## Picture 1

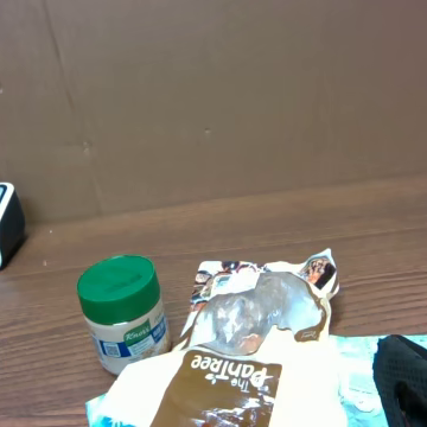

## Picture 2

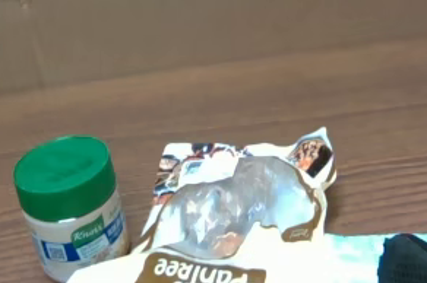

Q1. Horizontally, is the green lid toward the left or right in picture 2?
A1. Left

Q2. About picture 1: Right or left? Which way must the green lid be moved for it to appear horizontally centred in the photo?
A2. Right

